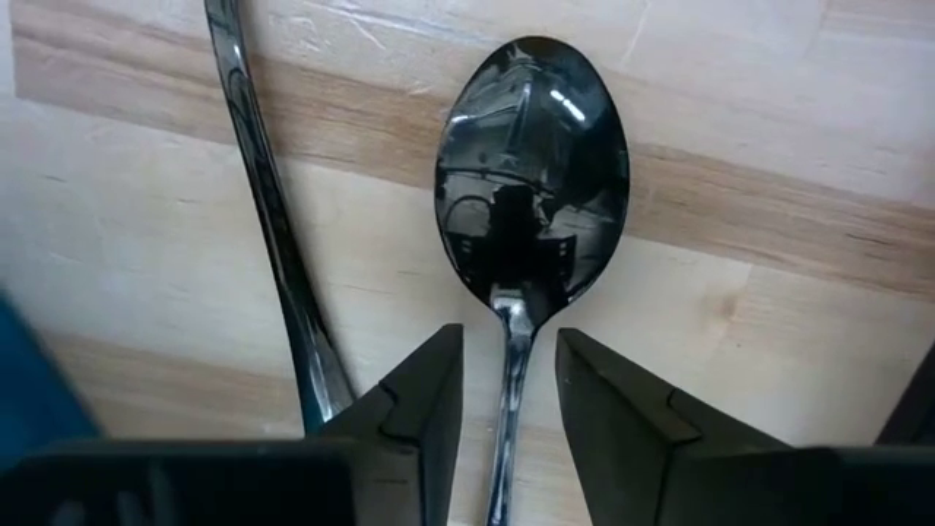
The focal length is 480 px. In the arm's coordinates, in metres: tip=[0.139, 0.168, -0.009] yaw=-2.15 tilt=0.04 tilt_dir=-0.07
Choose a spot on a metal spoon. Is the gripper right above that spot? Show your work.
Metal spoon: pixel (533, 161)
Spot straight below the gripper: (513, 346)
Error right in the image ≈ 0.002 m
Error up in the image ≈ 0.042 m
Image right, in the arm's axes = (cos(yaw), sin(yaw)) = (cos(-2.15), sin(-2.15)) = (-0.547, -0.837)
Image up, in the arm's axes = (-sin(yaw), cos(yaw)) = (0.837, -0.547)
Move = error right * image right + error up * image up = 0.002 * (-0.547, -0.837) + 0.042 * (0.837, -0.547) = (0.034, -0.025) m
New position = tip + move = (0.139, 0.168) + (0.034, -0.025) = (0.173, 0.143) m
Distance to move = sqrt(0.034^2 + (-0.025)^2) = 0.042 m
Lined up (within 0.02 m)? 0.042 >= 0.02, so no
